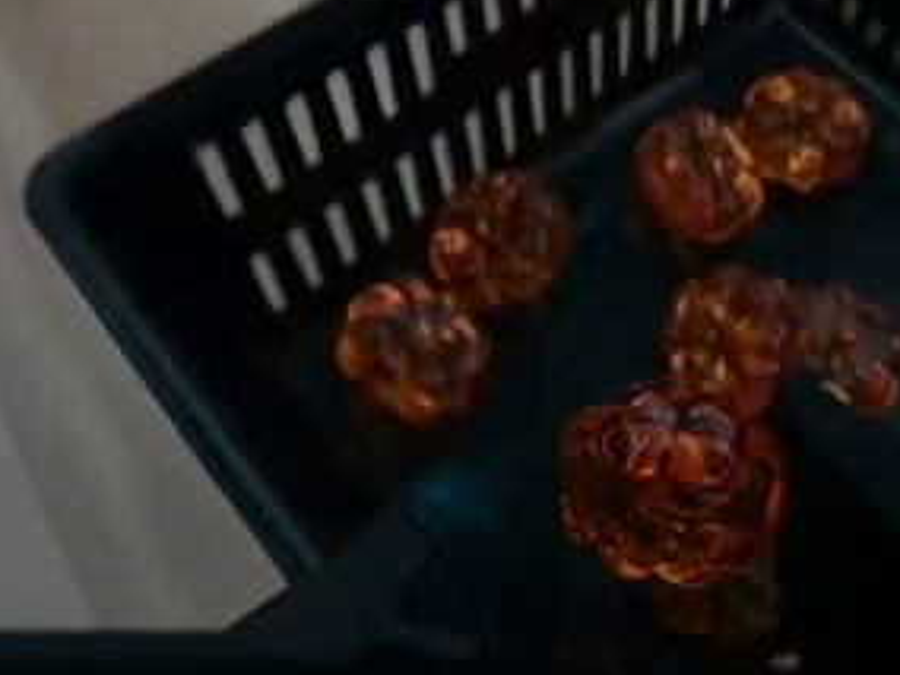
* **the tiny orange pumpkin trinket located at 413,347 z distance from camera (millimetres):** 158
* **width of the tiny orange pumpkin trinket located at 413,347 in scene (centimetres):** 2.3
